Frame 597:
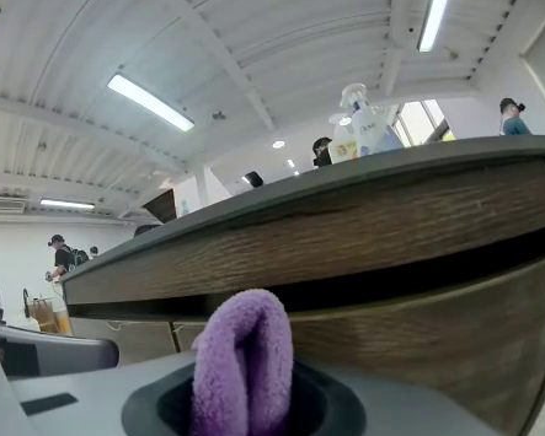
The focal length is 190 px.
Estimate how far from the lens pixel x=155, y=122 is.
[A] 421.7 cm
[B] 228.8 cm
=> [B] 228.8 cm
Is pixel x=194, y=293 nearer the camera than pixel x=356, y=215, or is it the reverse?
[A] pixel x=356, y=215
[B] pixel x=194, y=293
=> [A] pixel x=356, y=215
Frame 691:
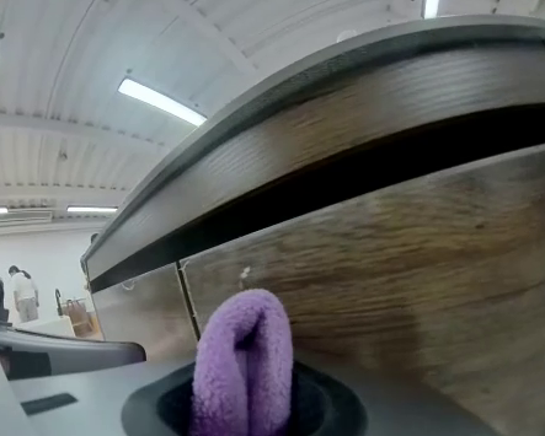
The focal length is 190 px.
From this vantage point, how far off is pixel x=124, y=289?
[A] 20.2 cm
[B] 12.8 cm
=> [A] 20.2 cm
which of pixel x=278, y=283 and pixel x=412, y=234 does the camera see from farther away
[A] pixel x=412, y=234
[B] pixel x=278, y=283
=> [B] pixel x=278, y=283
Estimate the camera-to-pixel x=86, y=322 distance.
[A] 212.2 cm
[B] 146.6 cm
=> [A] 212.2 cm
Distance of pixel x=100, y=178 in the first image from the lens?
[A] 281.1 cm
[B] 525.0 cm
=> [A] 281.1 cm
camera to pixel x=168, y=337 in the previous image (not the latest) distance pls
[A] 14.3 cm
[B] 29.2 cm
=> [A] 14.3 cm
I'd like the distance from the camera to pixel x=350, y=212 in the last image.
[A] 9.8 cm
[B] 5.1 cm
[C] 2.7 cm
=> [A] 9.8 cm
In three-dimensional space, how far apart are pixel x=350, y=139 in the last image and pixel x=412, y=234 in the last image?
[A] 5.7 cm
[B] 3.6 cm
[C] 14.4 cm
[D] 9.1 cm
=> [A] 5.7 cm
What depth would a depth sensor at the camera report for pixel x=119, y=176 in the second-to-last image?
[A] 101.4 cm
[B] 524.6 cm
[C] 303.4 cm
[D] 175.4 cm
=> [C] 303.4 cm
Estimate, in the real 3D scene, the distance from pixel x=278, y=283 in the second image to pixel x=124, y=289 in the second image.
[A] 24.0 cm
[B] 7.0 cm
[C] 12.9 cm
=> [A] 24.0 cm
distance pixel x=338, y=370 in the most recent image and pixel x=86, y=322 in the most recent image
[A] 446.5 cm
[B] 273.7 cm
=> [A] 446.5 cm
